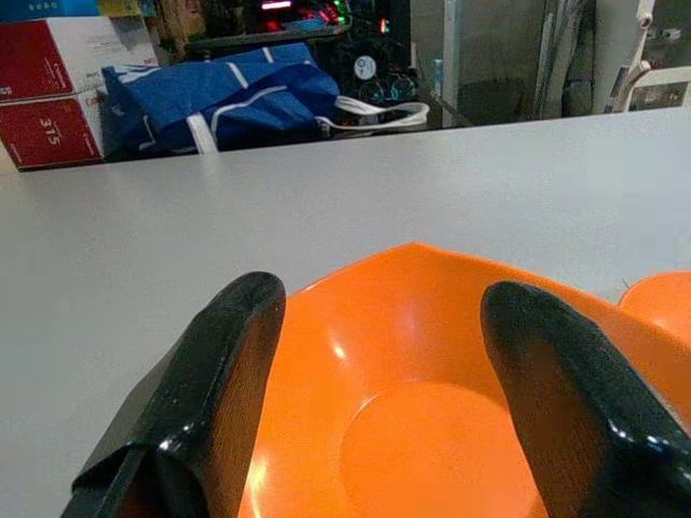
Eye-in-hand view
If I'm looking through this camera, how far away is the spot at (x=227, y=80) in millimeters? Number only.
658
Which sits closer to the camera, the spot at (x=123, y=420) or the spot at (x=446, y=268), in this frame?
spot at (x=123, y=420)
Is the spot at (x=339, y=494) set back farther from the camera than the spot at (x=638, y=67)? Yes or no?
No.
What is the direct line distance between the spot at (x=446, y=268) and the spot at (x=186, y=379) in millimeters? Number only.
194
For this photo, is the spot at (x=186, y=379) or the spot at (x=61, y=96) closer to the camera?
spot at (x=186, y=379)
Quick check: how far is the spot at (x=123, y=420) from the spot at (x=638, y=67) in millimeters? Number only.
1024
